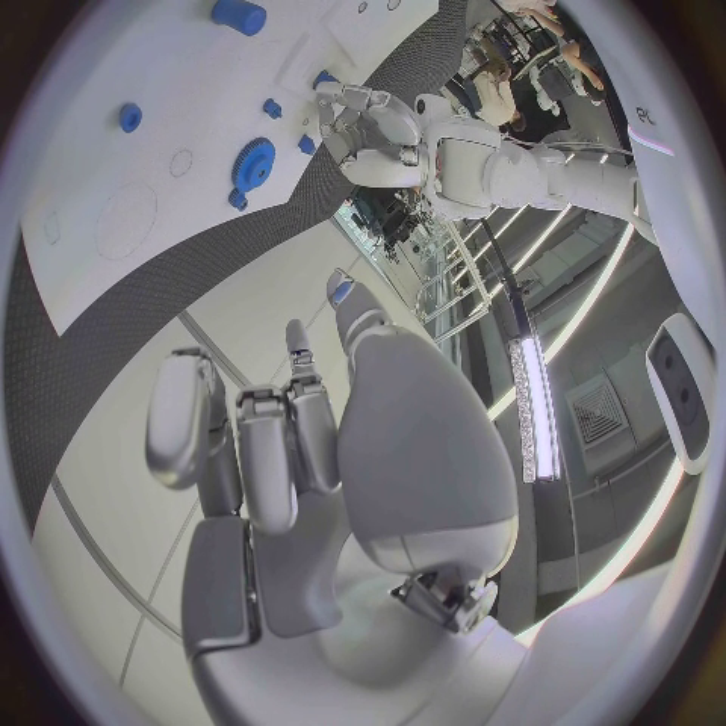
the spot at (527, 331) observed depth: 527mm.
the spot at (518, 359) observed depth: 532mm.
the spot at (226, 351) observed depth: 894mm.
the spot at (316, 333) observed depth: 1372mm.
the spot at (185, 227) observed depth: 168mm.
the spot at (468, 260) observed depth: 1324mm.
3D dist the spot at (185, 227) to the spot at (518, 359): 809mm.
